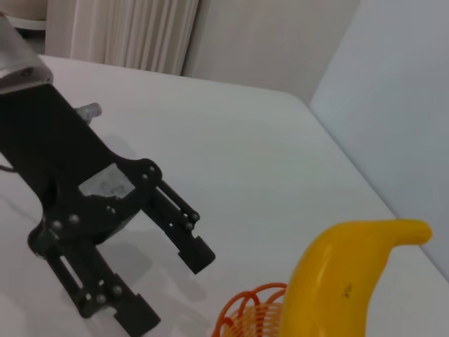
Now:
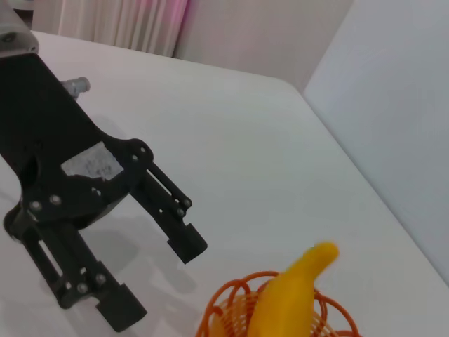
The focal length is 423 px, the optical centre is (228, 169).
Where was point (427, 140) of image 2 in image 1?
[429, 148]
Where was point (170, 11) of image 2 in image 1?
[178, 28]
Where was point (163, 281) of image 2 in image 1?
[175, 291]
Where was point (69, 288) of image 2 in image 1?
[89, 299]
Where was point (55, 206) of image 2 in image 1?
[74, 224]
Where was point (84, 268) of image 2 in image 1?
[102, 280]
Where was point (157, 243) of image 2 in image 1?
[169, 255]
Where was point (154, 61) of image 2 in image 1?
[163, 80]
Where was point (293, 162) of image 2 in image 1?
[299, 173]
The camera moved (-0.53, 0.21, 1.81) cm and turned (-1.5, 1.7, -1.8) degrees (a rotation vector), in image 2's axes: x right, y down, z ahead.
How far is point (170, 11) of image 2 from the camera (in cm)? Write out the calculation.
In image 1: (178, 28)
Lens distortion: small
Without the rotation = (178, 28) rotated by (1.5, -1.7, 1.8) degrees = (169, 13)
Parallax in y = 13 - 11 = 2 px, too small to triangulate
Estimated depth ≈ 150.9 cm
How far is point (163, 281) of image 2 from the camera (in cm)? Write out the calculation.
In image 1: (175, 291)
Lens distortion: small
Without the rotation = (175, 291) rotated by (1.5, -1.7, 1.8) degrees = (159, 278)
Parallax in x = 159 - 163 = -4 px, too small to triangulate
Estimated depth ≈ 29.5 cm
